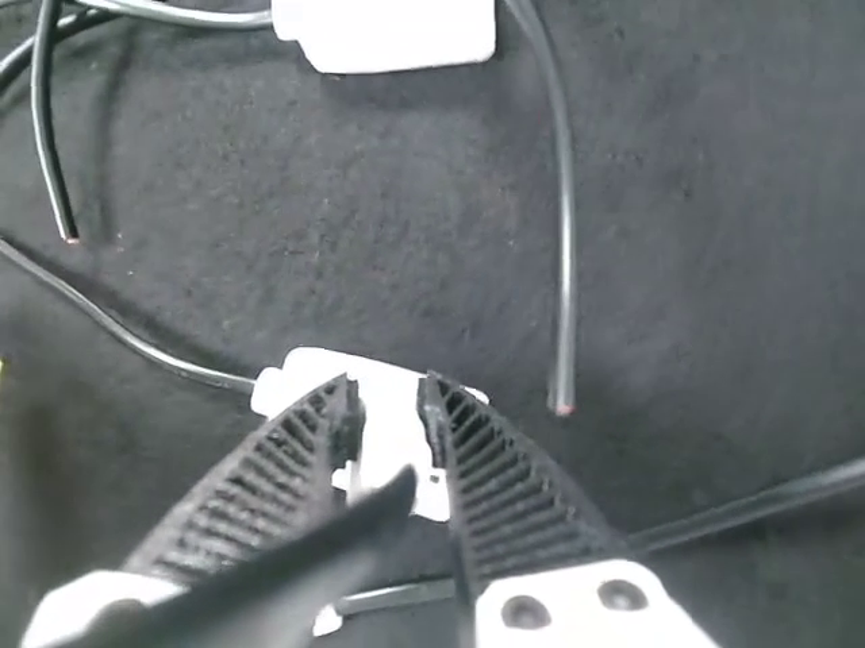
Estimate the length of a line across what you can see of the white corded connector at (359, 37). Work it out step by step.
Physical span: about 5.5 cm
Endpoints: (279, 37), (495, 37)
Span in pixels = 495 - 279 = 216 px
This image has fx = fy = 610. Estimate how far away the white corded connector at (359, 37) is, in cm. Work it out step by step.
Distance from the camera = focal length * physical span / span in pixels = 610 * 5.5 / 216 = 15.5 cm
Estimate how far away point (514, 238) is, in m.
0.152
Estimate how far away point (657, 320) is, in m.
0.145
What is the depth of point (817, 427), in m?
0.138
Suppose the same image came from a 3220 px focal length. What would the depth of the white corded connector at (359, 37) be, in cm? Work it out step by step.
Distance from the camera = focal length * physical span / span in pixels = 3220 * 5.5 / 216 = 82.0 cm
